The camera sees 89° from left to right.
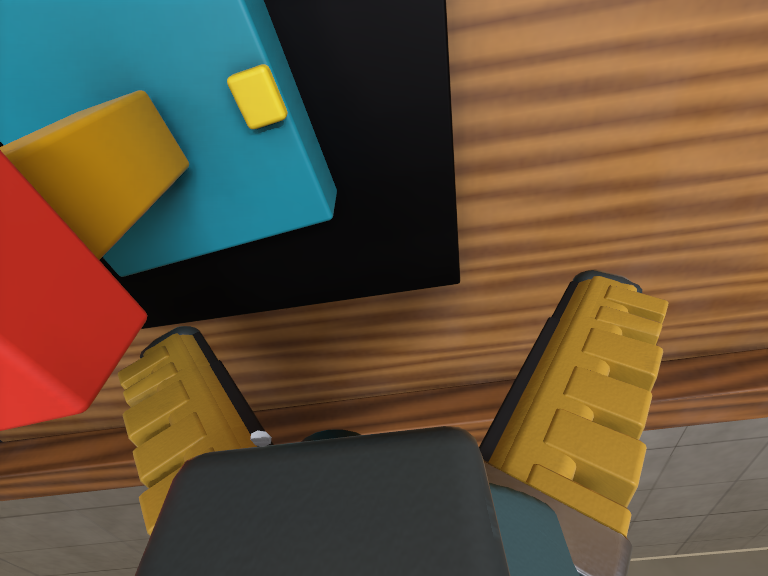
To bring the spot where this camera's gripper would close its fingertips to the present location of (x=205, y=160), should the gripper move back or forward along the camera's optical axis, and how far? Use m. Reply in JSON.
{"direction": "forward", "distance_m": 0.026}

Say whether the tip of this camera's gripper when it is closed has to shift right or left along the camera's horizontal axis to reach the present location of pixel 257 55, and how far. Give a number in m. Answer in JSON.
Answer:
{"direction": "left", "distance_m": 0.043}

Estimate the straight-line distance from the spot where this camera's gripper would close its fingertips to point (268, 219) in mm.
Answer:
80

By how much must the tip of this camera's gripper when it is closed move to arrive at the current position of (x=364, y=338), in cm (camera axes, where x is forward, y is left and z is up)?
(15.4, 1.5, -2.1)

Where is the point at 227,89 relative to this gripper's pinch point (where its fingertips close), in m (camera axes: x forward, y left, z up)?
(0.010, 0.056, 0.086)

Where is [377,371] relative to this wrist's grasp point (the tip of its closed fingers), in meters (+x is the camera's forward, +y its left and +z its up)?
(0.177, 0.006, -0.050)

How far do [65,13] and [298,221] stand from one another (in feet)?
0.324

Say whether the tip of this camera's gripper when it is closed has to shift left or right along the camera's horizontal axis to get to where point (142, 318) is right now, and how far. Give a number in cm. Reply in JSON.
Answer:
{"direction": "left", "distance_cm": 5.7}

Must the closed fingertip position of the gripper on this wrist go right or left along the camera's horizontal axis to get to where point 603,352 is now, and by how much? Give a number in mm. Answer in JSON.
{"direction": "right", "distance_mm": 49}

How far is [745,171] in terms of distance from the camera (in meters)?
0.212

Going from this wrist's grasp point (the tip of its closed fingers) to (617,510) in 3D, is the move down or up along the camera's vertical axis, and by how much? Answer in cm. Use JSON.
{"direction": "down", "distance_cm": 2.1}

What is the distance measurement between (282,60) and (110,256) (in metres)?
0.118

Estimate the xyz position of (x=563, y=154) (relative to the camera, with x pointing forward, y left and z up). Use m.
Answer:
(0.203, -0.093, 0.069)

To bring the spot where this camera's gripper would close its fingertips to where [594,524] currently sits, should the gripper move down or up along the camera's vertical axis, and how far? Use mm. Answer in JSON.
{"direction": "down", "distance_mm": 22}

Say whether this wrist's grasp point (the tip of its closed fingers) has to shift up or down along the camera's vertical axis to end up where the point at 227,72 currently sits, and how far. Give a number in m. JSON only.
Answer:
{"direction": "up", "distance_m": 0.090}

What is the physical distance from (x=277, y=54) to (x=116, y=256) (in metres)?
0.116

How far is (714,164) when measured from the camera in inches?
8.23

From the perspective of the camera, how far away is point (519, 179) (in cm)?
21.1

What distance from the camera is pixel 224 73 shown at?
0.448 ft

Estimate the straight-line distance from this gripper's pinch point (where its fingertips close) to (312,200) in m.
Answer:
0.071
